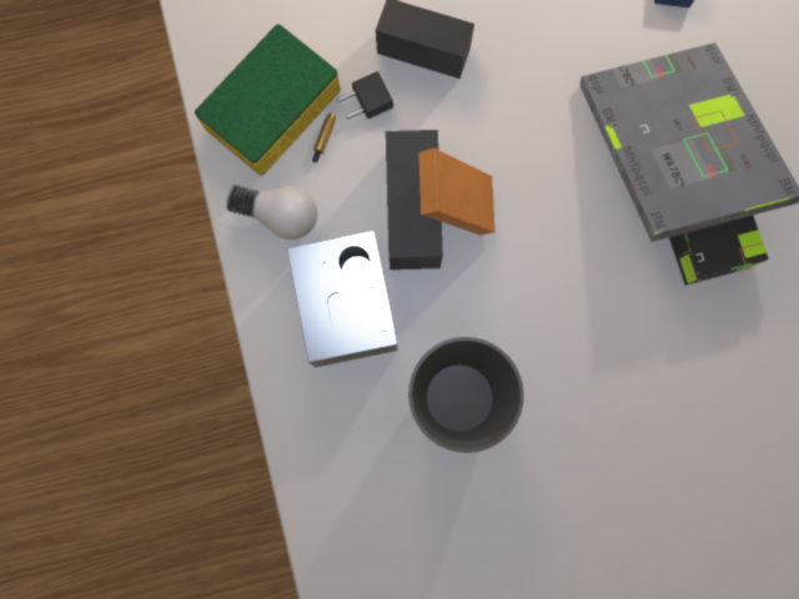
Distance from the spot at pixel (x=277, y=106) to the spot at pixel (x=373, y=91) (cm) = 9.2 cm
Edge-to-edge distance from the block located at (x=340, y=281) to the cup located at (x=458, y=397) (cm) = 2.7 cm
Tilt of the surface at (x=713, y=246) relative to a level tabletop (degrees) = 0°
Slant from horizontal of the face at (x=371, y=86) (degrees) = 0°
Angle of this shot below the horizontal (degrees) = 80°
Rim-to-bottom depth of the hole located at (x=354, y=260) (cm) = 4.5 cm
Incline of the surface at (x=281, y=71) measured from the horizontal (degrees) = 0°
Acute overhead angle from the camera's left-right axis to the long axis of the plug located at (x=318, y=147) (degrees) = 71°
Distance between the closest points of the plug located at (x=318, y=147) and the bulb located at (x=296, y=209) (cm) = 3.6 cm
